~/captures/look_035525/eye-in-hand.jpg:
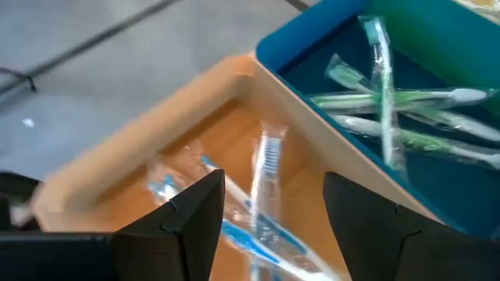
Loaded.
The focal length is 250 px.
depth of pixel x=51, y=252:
34 mm
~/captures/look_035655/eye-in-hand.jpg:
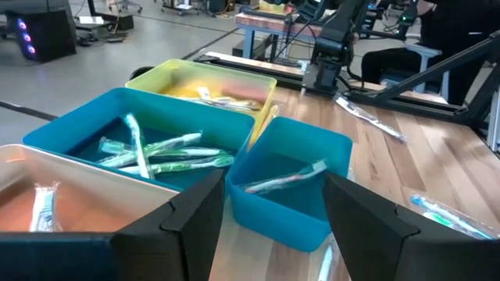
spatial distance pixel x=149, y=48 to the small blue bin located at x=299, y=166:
3763 mm
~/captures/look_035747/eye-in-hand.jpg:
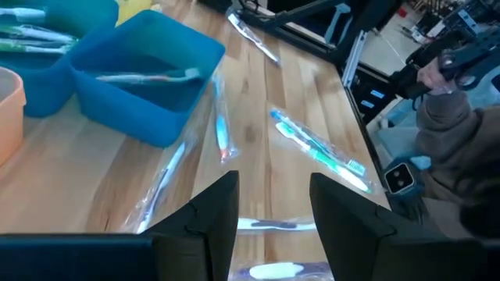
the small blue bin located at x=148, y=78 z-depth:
322 mm
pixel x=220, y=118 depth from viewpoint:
368 mm
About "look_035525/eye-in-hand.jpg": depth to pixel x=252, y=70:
221 mm
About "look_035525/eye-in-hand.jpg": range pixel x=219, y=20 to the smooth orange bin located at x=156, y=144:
1505 mm
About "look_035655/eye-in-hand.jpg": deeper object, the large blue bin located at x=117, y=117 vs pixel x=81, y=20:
pixel x=81, y=20
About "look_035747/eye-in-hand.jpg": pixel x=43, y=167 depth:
228 mm
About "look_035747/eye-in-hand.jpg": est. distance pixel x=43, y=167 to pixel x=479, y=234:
606 mm
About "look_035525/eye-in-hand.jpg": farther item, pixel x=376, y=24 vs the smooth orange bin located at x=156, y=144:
pixel x=376, y=24
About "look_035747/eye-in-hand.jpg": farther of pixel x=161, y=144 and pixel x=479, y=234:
pixel x=479, y=234
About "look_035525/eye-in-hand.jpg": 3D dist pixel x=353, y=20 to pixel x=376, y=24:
38 mm
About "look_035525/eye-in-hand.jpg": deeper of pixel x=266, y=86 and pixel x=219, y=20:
pixel x=219, y=20
